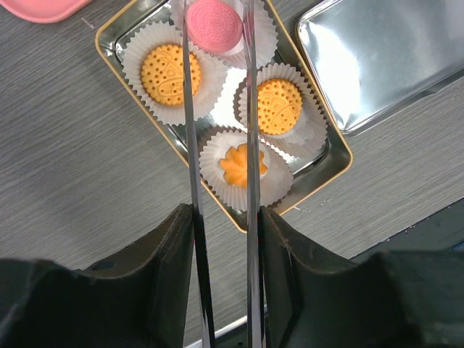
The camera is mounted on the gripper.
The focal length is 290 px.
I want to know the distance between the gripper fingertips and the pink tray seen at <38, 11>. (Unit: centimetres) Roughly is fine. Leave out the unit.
21
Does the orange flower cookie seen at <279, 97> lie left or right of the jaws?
right
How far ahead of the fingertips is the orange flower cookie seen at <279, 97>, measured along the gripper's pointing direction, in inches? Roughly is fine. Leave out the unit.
5
